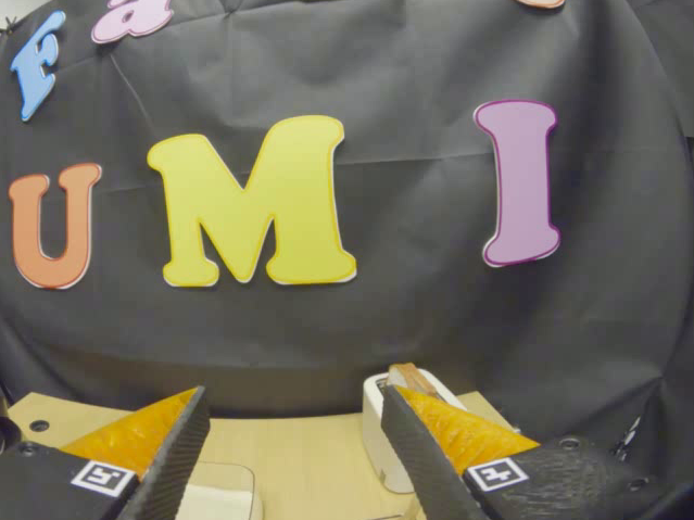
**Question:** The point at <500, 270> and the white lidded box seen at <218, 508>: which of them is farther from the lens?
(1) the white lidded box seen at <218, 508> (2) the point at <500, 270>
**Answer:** 2

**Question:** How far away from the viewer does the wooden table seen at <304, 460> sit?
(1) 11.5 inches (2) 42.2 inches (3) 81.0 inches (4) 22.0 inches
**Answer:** 4

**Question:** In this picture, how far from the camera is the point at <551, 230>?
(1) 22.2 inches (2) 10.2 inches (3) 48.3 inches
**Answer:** 1

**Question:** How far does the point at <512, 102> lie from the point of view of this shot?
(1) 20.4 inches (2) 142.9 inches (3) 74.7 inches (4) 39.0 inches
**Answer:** 1

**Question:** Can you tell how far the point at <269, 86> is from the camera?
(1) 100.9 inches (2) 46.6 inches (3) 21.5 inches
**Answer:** 3

